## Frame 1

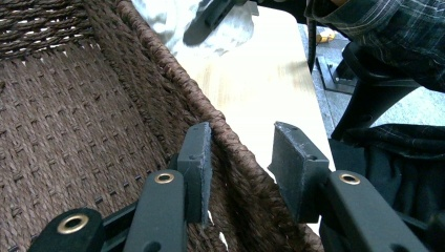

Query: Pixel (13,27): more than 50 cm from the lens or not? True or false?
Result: False
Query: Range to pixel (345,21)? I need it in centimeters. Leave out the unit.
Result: 24.6
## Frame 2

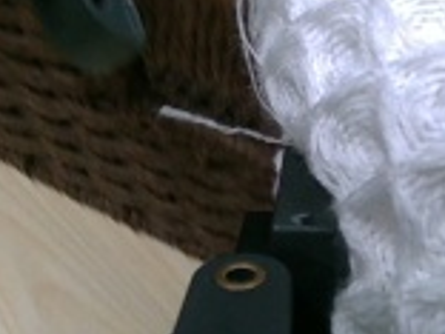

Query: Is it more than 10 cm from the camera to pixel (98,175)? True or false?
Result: True
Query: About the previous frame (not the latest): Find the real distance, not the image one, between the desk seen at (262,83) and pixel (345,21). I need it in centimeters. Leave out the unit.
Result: 11.5
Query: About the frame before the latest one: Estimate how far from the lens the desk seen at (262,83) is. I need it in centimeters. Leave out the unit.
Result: 30.8
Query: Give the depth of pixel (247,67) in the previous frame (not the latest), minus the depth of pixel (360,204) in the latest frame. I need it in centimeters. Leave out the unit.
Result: 25.0
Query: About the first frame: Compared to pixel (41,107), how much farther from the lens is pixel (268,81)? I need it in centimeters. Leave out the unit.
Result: 8.8
